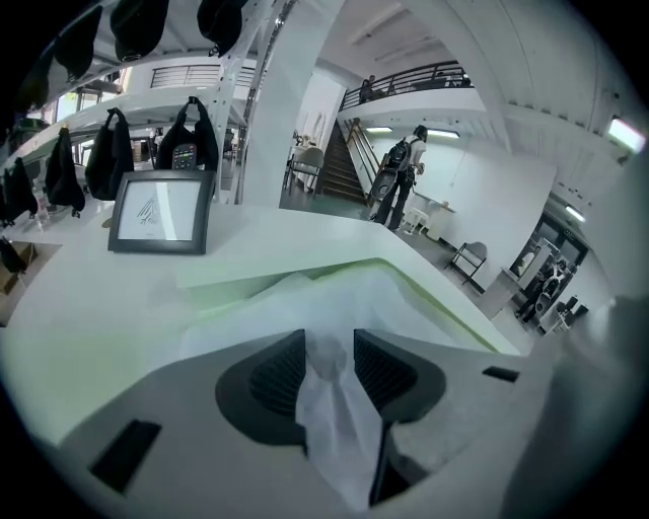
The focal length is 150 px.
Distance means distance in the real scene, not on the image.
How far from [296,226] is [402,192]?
7.480 ft

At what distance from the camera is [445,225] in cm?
265.7

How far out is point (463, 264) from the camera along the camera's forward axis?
98.69 inches

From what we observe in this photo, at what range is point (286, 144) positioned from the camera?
0.691 m

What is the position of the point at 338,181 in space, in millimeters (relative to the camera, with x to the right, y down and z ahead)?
(230, -1641, 3104)

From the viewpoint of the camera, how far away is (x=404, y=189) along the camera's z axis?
6.559 feet

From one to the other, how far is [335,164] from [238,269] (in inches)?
149.25

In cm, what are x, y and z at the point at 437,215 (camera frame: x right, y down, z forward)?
(230.1, -88.8, 274.5)

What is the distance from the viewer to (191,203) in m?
0.150

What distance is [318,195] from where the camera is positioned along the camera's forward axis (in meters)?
2.774

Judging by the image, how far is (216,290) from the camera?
13.4cm

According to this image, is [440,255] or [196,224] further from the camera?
[440,255]

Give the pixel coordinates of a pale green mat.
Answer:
(438,306)

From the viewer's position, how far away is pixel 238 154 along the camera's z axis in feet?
2.207

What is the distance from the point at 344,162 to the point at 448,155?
2477 mm

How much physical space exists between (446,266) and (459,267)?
1.093 feet

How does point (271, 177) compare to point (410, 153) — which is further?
point (410, 153)

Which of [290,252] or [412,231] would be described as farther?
[412,231]
